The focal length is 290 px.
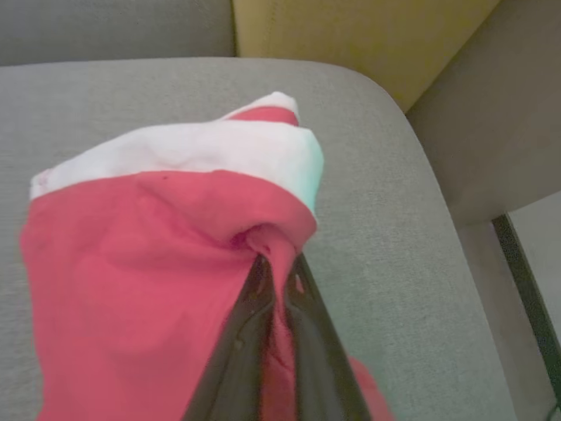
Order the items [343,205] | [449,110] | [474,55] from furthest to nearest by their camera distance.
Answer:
1. [449,110]
2. [474,55]
3. [343,205]

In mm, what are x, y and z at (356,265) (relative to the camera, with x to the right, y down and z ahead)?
(55, 40, 210)

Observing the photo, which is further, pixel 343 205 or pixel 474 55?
pixel 474 55

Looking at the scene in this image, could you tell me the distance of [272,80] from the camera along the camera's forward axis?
28.7cm

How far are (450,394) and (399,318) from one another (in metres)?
0.06

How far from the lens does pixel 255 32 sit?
376 mm

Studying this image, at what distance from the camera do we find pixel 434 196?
268 millimetres

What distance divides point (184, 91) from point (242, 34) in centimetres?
20.2

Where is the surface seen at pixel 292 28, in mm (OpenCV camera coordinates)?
(13, -207, 342)

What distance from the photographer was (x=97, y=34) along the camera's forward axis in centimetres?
34.3

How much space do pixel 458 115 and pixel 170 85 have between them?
0.42 metres

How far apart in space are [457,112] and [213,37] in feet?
1.23

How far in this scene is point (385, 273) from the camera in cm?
21.4

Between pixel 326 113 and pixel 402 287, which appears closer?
pixel 402 287

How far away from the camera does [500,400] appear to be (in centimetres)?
19.3

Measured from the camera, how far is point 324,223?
218mm

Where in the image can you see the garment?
(153,252)

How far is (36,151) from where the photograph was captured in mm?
198
